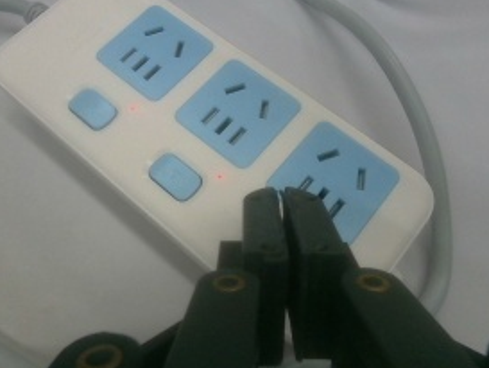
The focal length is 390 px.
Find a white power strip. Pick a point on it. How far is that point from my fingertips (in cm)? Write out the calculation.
Where the fingertips would meet: at (275, 216), depth: about 11.2 cm
White power strip: at (190, 126), depth: about 13.9 cm
Forward = object depth - fingertip depth = 13.9 - 11.2 = 2.7 cm
Right of the fingertips: about -2.8 cm
Down from the fingertips: about -3.0 cm
Total distance = sqrt(forward^2 + right^2 + down^2) = sqrt(2.7^2 + (-2.8)^2 + (-3.0)^2) = 4.9 cm
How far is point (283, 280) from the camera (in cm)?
7.5
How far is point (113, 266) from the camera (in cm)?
15.2
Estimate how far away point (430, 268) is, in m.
0.146
